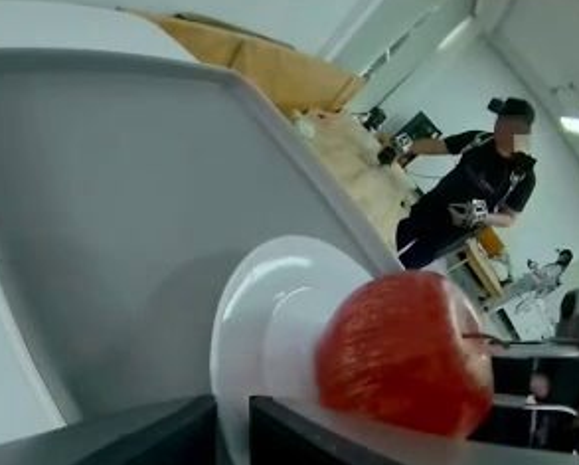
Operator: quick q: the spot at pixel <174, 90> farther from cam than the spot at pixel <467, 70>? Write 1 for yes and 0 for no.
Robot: 0
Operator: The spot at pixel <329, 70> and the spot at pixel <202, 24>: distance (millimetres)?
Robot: Around 917 mm
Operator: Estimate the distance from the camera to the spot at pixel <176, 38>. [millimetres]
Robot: Around 542 mm
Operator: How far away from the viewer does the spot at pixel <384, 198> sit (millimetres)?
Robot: Around 1498 mm
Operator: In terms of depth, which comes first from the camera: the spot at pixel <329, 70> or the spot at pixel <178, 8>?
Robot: The spot at pixel <178, 8>
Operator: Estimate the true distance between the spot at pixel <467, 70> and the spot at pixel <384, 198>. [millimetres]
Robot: Around 4133 mm
